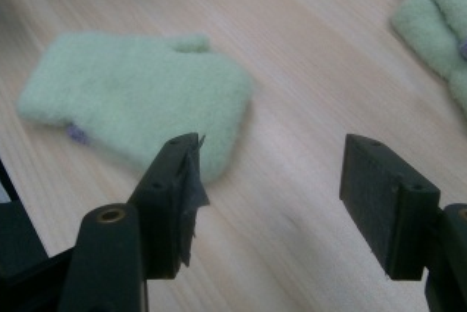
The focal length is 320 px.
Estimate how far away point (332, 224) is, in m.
0.143
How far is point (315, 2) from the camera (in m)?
0.200
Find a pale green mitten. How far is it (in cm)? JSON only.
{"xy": [137, 90], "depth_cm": 15.2}
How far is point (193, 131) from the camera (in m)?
0.138
